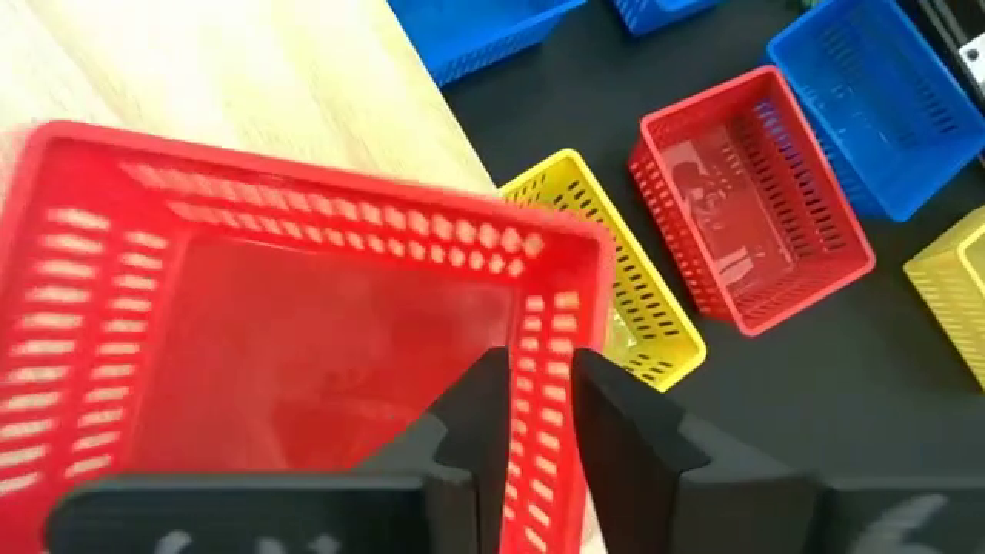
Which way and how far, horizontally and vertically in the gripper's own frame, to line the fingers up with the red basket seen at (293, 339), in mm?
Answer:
left by 80 mm, down by 21 mm
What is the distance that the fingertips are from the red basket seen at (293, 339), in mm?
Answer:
99 mm
